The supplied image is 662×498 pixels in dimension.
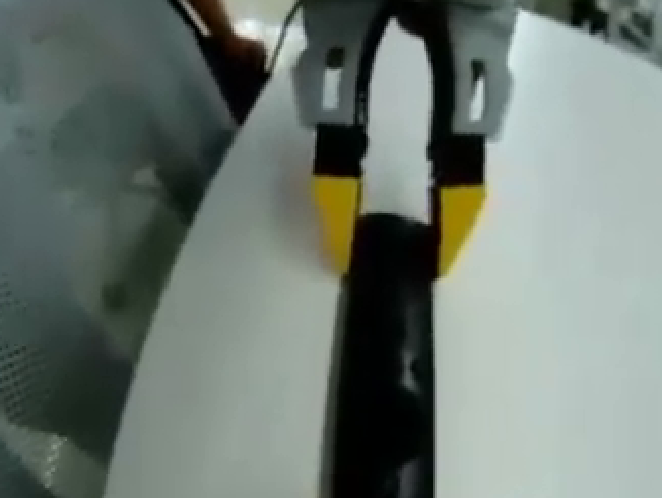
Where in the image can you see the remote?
(376, 381)

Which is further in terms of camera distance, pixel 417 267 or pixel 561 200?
pixel 561 200

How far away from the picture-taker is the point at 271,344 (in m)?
0.179

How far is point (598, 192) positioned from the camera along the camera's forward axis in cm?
26.9

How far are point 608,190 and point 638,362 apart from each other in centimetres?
14.8

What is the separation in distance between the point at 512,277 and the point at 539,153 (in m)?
0.132

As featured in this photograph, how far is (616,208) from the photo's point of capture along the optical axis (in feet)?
0.853

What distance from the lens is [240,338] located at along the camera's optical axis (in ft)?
0.592

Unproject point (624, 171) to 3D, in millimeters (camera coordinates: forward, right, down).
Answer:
(294, 238, -73)

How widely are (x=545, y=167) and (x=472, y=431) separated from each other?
0.206 m

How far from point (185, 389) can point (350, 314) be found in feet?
0.252

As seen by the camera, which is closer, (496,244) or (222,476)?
(222,476)

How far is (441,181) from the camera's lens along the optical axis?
0.590 feet

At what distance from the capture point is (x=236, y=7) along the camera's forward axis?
7.805 ft

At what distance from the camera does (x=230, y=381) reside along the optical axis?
0.168 metres

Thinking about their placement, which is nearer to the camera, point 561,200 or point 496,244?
point 496,244

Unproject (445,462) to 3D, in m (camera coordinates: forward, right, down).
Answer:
(0.149, 0.044, 0.083)

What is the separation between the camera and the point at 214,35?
94.7 cm
